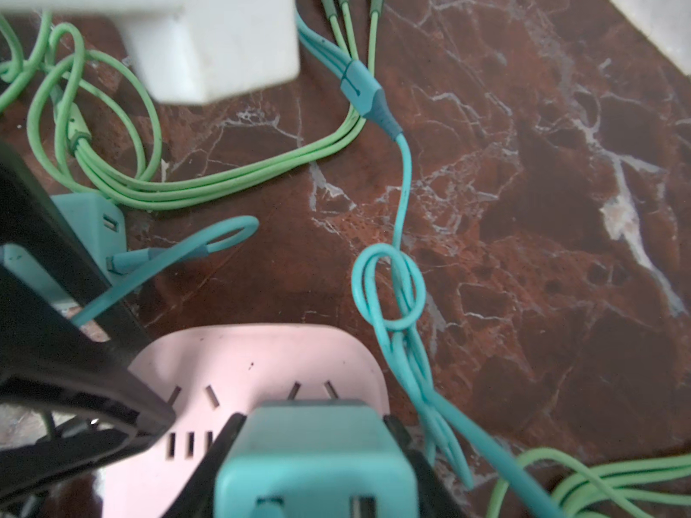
Give the depth of the teal plug located at [316, 458] relative to the camera.
a. 41 millimetres b. 58 millimetres
b.
What's the z-distance of point [40, 188] from the camera?
a. 21 millimetres b. 39 millimetres c. 74 millimetres
c.
The pink socket located at [256, 358] or point [580, 58]: which one is farther away from the camera?
a. point [580, 58] b. the pink socket located at [256, 358]
a.
For this image, determine the depth of point [569, 407].
a. 154 millimetres b. 108 millimetres c. 76 millimetres d. 53 millimetres
a.
Under 430 millimetres from the camera, point [460, 38]?
a. Yes b. No
a.
I'd like the distance from the camera to point [172, 311].
a. 61 millimetres b. 126 millimetres
b.
Need depth of point [491, 28] from the camera.
a. 189 millimetres b. 88 millimetres c. 404 millimetres
a.
